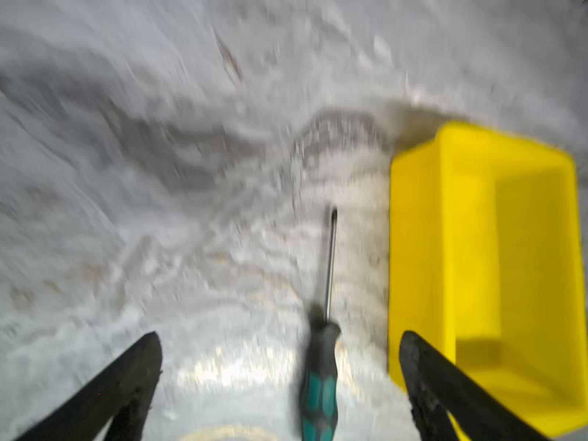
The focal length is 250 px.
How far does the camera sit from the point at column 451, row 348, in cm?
Maybe 20.3 centimeters.
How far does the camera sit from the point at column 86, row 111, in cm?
Maybe 19.4 centimeters.
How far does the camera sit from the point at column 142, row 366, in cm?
Maybe 8.3 centimeters.
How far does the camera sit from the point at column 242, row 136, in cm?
Maybe 23.4 centimeters.
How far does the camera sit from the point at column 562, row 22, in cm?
Maybe 41.4 centimeters.
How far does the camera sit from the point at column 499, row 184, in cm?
Maybe 32.8 centimeters.
